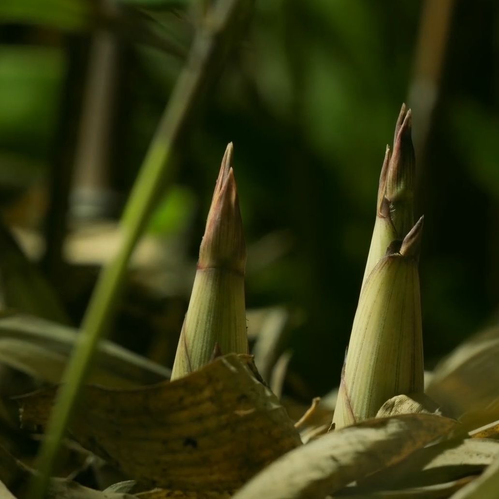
### Looking at this photo, is the blurred green leaf @ column 42, row 345 or the dry fallen leaf @ column 182, row 428 farther from where the picture was taken?
a. the dry fallen leaf b. the blurred green leaf
b.

